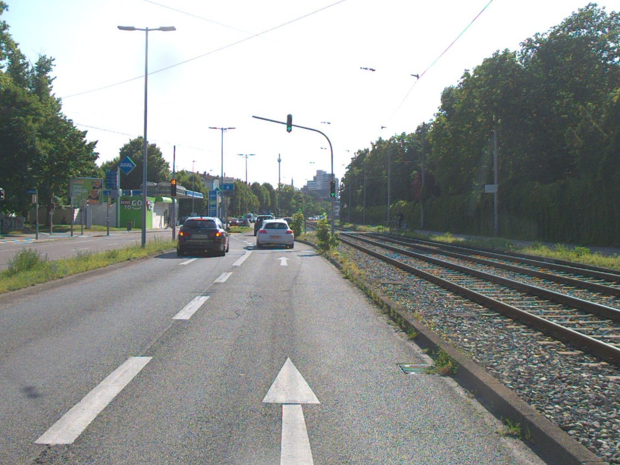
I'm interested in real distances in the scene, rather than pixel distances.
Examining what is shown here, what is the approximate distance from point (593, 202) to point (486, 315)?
77.7ft

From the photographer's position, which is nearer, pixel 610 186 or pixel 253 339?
pixel 253 339

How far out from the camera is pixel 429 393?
22.0 ft

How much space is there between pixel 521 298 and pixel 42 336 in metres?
9.43

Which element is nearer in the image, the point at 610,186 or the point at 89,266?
the point at 89,266

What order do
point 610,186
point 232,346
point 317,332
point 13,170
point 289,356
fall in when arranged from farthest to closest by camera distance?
point 13,170 → point 610,186 → point 317,332 → point 232,346 → point 289,356

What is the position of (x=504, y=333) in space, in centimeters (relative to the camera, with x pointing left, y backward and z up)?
(-268, -991, -133)

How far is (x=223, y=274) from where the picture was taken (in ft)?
66.0

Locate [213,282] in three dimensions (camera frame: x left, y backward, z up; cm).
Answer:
(241, -1774, -118)

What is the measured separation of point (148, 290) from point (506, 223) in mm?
34437

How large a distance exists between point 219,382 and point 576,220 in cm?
3173

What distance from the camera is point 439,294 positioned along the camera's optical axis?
49.9 feet

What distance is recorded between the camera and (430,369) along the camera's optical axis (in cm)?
776

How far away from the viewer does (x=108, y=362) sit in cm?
784

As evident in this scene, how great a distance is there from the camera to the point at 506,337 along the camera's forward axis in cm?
947

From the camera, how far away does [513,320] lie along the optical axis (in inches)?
446

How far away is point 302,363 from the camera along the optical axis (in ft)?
25.7

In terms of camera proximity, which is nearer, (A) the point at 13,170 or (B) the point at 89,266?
(B) the point at 89,266

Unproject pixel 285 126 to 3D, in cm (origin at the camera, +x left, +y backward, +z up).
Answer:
(128, -3650, 520)

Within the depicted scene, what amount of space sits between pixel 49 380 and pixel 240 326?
3847mm

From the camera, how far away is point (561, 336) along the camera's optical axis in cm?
935

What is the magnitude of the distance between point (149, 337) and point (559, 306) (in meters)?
7.57

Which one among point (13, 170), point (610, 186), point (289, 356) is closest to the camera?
point (289, 356)
